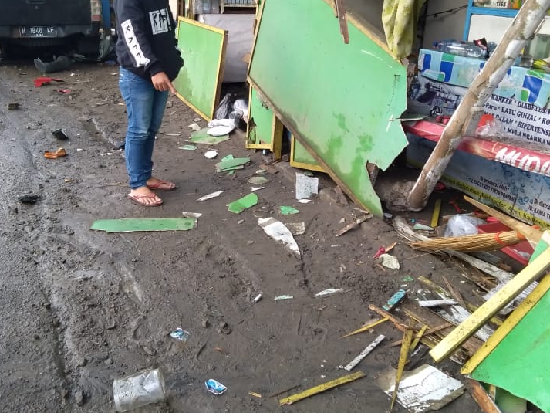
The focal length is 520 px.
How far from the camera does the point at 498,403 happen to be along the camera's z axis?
249 cm

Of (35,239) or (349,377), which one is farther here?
(35,239)

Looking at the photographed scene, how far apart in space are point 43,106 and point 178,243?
14.9 ft

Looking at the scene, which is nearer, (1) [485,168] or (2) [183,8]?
(1) [485,168]

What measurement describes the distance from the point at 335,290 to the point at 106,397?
4.99ft

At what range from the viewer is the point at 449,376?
2.68 m

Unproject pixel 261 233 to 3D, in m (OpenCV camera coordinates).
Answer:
(-0.11, 0.20, 4.00)

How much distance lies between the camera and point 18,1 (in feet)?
27.5

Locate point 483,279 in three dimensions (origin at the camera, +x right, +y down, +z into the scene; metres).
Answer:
(1.36, 0.47, 3.50)

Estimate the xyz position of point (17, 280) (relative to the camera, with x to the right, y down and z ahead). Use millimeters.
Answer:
(-1617, 462, 3245)

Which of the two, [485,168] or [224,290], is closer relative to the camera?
[224,290]

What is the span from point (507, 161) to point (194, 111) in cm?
450

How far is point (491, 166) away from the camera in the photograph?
4.07 meters

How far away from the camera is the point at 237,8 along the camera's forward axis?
7.73 m

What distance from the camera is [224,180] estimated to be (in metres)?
4.93

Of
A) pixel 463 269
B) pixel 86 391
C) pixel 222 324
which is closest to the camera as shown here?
pixel 86 391

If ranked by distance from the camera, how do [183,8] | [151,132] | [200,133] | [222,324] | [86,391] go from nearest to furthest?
[86,391], [222,324], [151,132], [200,133], [183,8]

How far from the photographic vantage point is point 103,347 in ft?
9.01

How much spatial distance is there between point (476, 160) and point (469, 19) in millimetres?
1633

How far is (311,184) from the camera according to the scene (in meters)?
4.68

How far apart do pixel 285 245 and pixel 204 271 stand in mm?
670

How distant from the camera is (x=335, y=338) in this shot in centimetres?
293

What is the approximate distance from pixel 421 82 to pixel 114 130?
3.62 metres
